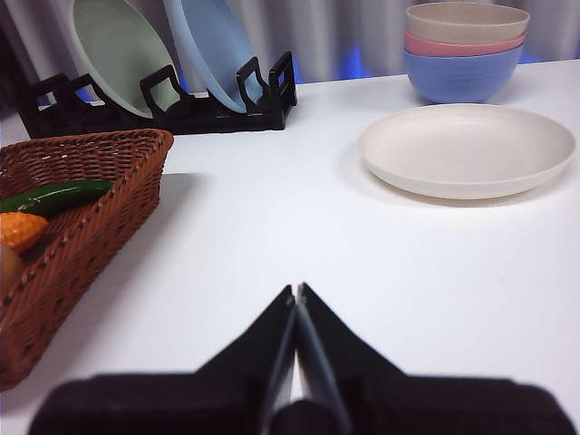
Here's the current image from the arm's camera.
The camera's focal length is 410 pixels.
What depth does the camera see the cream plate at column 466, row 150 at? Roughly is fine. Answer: 438 mm
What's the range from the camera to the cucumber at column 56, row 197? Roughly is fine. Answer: 389 mm
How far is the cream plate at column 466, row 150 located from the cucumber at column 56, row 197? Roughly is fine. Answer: 414 mm
